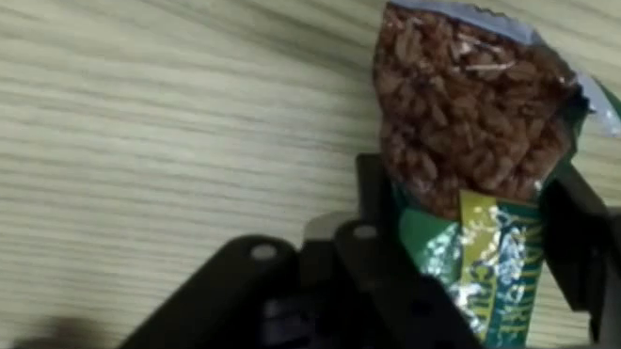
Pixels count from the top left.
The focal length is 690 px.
Q1. Give me the range from the camera to the spot at pixel (10,212).
A1. Approximately 0.211 m

Q2. Give me the range from the camera to the spot at pixel (229,166).
A2. Approximately 0.207 m

Q3. Give me the range from the camera to the spot at pixel (108,291).
A3. Approximately 0.225 m

Q4. Give me the range from the camera to the spot at pixel (234,273).
A4. Approximately 0.115 m

Q5. Give me the range from the camera to the spot at pixel (348,159).
A5. Approximately 0.208 m

Q6. Give me the range from the camera to the spot at pixel (373,184).
A6. Approximately 0.146 m

Q7. What distance separates the spot at pixel (457,91) from the camera?
A7. Approximately 0.137 m

